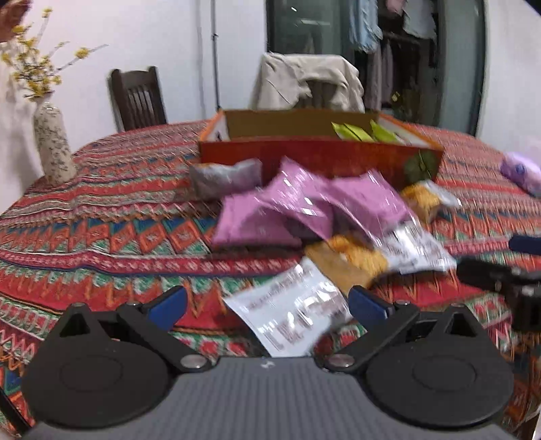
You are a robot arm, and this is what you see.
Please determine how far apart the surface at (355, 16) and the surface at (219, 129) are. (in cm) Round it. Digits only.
261
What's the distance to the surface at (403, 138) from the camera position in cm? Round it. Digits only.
38
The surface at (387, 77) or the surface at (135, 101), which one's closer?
surface at (135, 101)
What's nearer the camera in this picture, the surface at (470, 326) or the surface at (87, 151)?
surface at (470, 326)
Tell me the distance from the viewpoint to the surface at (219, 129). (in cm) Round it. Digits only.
40
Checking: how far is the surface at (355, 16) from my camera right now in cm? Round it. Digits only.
181
